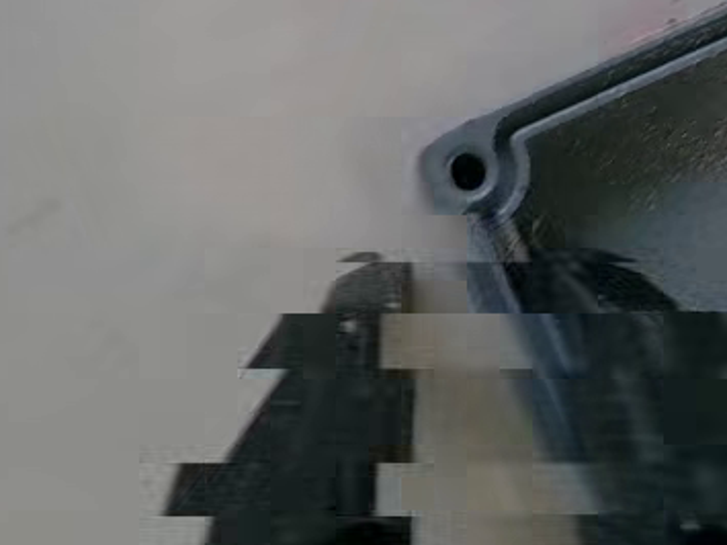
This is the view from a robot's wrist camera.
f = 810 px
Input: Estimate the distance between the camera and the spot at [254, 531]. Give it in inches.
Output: That's 2.7 inches.
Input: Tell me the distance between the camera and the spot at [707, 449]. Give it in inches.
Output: I'd say 2.7 inches.
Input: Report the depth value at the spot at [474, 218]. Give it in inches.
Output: That's 3.9 inches.
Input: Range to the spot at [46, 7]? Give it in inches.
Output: The depth is 4.0 inches.
